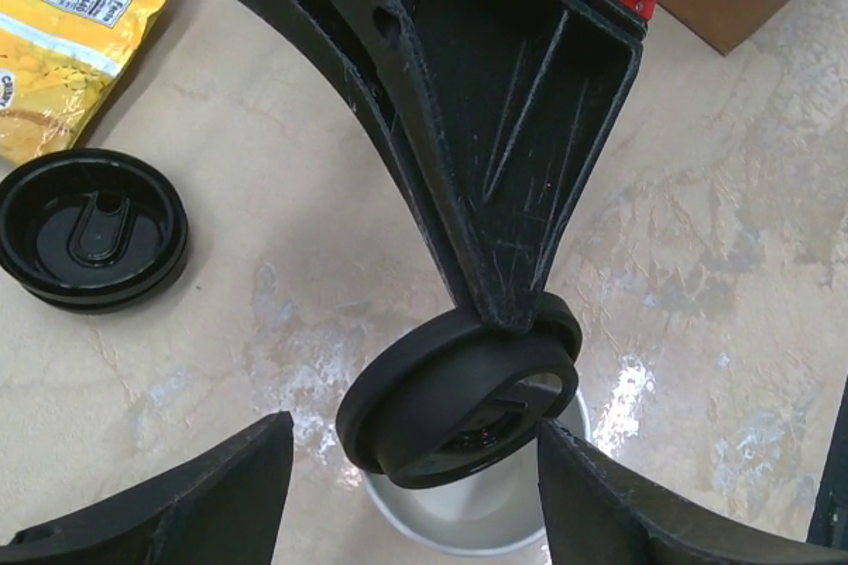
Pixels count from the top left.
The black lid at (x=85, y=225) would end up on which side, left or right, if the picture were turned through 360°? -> Left
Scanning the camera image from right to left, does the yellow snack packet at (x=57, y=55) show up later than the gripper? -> Yes
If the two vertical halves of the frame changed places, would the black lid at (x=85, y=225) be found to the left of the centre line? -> No
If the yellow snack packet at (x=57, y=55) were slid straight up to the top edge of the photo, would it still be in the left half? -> Yes
